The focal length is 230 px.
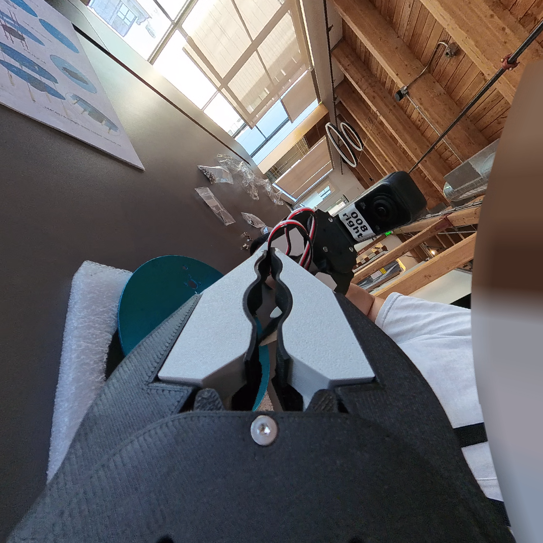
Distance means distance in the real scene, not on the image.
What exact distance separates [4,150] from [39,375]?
135 millimetres

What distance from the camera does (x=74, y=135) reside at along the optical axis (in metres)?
0.184

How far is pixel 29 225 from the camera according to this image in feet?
0.388

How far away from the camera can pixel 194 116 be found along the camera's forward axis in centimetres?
60.3

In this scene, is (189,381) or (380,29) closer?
(189,381)

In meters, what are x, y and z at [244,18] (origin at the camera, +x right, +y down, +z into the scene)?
(-0.395, -3.667, 3.299)

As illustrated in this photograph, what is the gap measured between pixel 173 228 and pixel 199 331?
0.170 m

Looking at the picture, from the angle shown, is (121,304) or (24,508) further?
(121,304)

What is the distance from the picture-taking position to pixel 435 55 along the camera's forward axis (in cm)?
289.2

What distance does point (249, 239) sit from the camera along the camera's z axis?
36.9 cm

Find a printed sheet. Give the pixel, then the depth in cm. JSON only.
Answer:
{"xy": [58, 73], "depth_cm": 22.0}

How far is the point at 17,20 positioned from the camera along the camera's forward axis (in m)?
0.217

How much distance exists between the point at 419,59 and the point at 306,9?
184.7 cm

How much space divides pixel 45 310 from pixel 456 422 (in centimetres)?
36.7

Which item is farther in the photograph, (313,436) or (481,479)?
(481,479)

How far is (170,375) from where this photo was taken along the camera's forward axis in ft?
0.215

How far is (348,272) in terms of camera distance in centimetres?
24.6

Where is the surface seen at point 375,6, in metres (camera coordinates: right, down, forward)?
(1.471, -3.756, 3.224)
